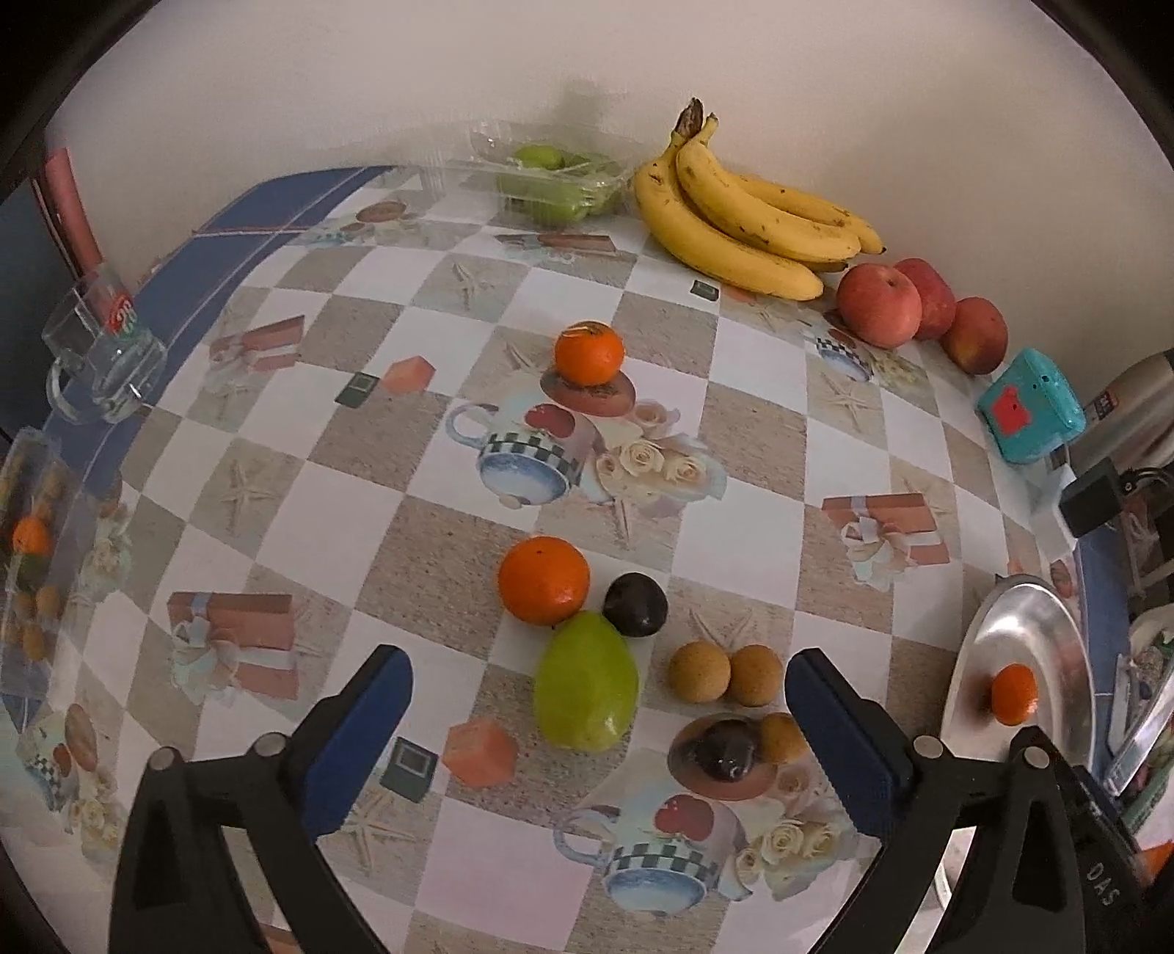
(1) If this scene were split into depth-ordered layers for compositing, would the layer for the smaller orange at (588, 352) sit above the layer for the green mango at (588, 680)?
Solution: no
(2) If I tell someone to run a cable straight from the camera to one object, which needs less cable, the smaller orange at (588, 352) or the green mango at (588, 680)?
Solution: the green mango
